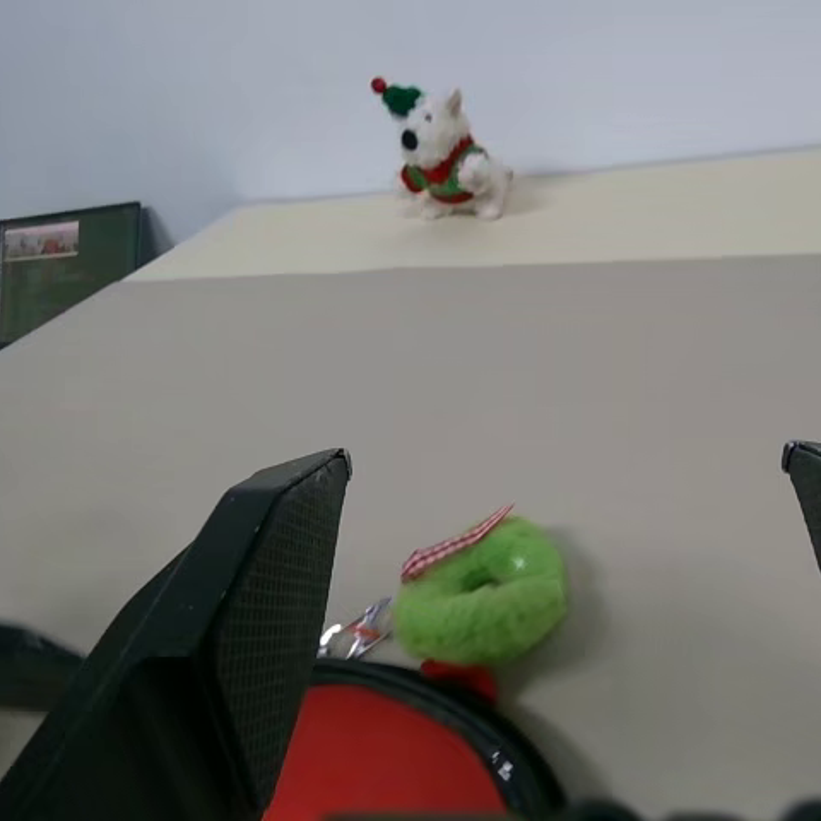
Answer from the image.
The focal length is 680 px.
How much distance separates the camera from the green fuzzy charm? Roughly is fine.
about 23 cm
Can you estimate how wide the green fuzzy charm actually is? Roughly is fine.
about 6 cm
